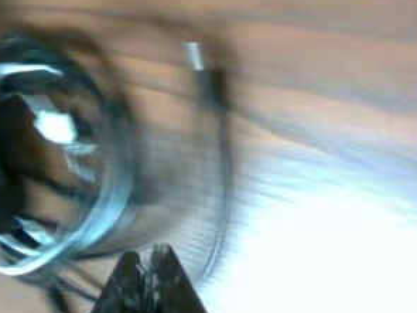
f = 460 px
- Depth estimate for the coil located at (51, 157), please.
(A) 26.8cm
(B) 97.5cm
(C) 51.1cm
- A
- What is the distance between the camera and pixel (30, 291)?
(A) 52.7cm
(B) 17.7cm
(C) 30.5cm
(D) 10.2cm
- C
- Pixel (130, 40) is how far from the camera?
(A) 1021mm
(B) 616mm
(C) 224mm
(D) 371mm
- C
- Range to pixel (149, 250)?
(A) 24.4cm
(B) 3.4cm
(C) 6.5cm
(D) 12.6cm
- A
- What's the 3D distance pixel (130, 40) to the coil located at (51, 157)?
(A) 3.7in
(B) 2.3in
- A
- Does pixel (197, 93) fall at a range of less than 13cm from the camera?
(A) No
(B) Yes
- A
